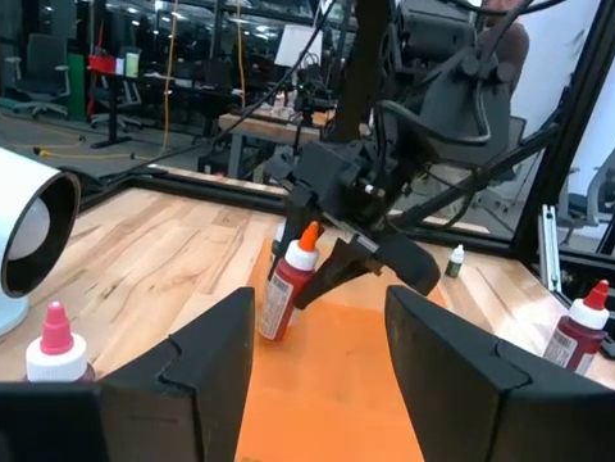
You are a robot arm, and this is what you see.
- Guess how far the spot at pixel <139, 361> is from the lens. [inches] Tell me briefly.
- The z-distance from the camera to the spot at pixel <139, 361> is 2.6 in.
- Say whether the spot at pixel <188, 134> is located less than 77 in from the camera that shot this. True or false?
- False.
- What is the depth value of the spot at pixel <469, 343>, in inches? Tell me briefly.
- The depth of the spot at pixel <469, 343> is 2.9 in.
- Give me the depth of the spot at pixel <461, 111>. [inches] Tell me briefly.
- From the viewpoint of this photo, the spot at pixel <461, 111> is 11.1 in away.
